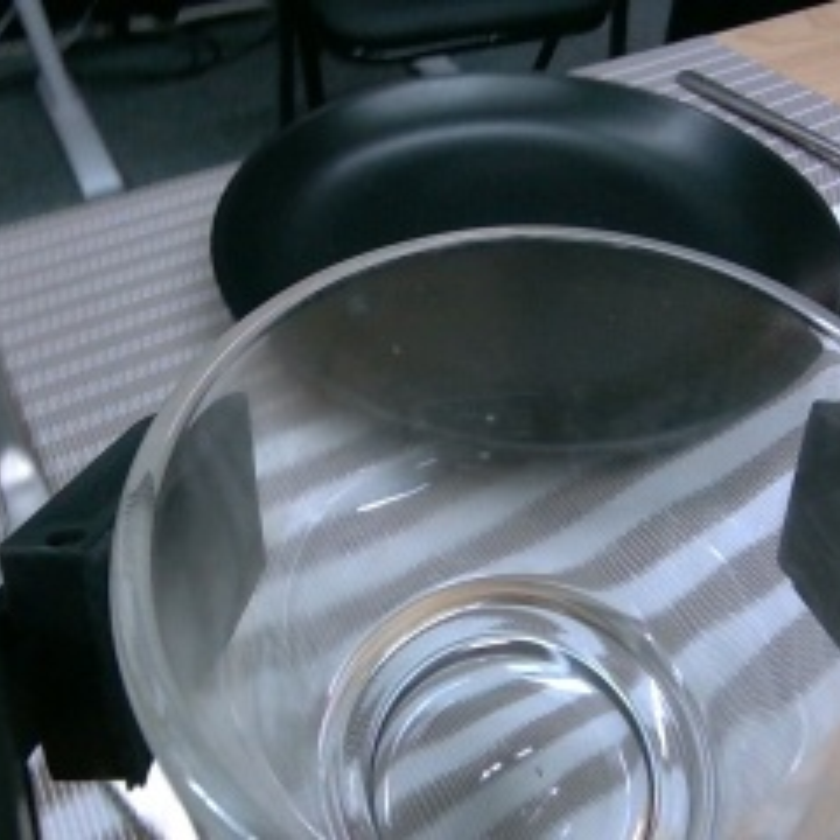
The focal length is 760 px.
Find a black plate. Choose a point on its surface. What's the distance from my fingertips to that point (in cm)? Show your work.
Where the fingertips would meet: pixel (516, 471), depth ≈ 11.4 cm
Black plate: pixel (453, 152), depth ≈ 30.7 cm
Ahead = object depth - fingertip depth = 30.7 - 11.4 = 19.3 cm
Right of the fingertips ≈ -0.9 cm
Down from the fingertips ≈ -11.6 cm
Total distance = √(ahead² + right² + down²) = √(19.3² + (-0.9)² + (-11.6)²) = 22.5 cm
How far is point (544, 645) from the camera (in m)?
0.131
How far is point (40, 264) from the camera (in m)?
0.275
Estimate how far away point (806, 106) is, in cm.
36.8
